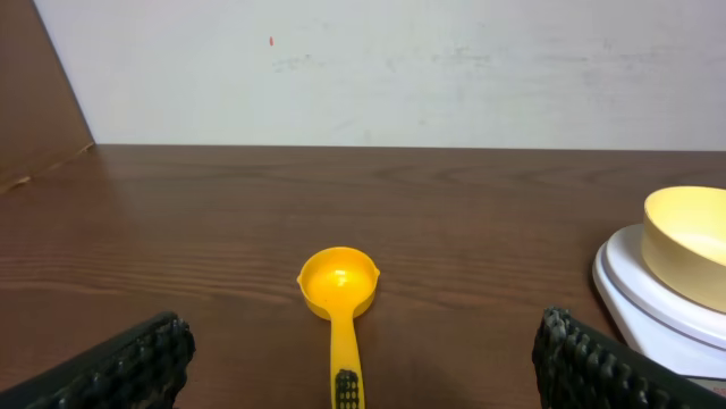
Query: Looking at the image, how far left or right of the fingertips is the scale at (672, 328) in cm? A rough figure will do.
Result: 22 cm right
Query: Looking down from my wrist, is the bright yellow scoop at (338, 274) off to my left?
Result: yes
Query: How far in the gripper's pointing direction does the bright yellow scoop at (338, 274) lie beyond the fingertips in cm? A rough figure will do.
Result: 20 cm
